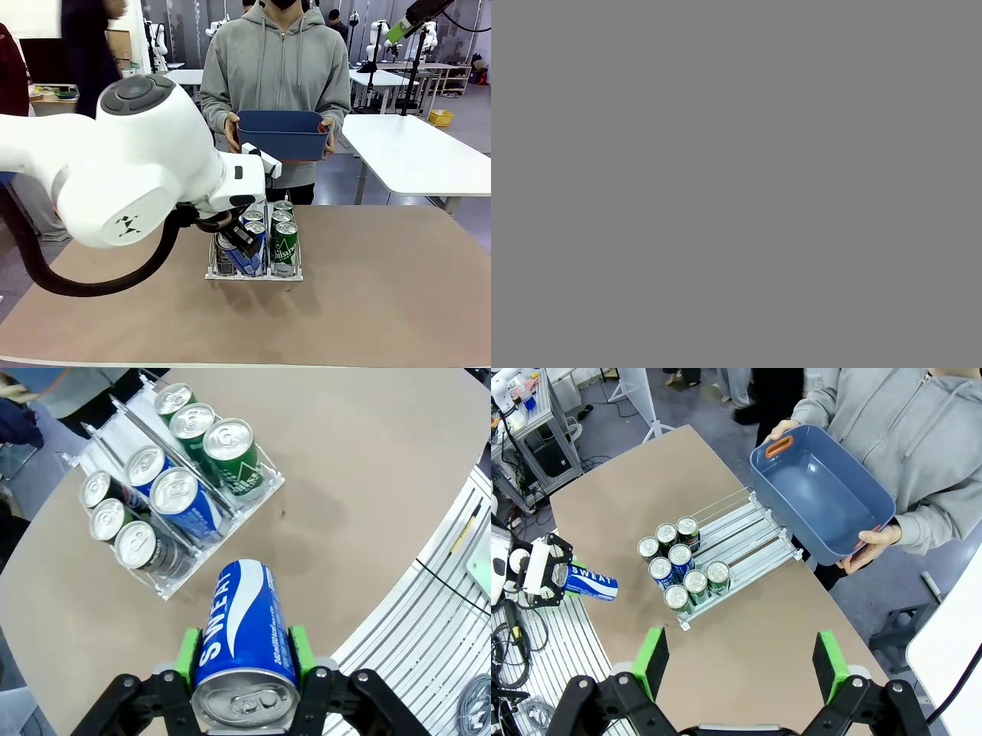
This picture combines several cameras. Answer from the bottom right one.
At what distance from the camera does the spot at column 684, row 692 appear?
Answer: 62.0 cm
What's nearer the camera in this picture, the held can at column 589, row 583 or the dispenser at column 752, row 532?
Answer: the held can
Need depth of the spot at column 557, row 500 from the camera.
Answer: 81.5 cm
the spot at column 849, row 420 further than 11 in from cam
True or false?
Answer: true
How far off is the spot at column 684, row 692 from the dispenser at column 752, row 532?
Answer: 47.2 cm
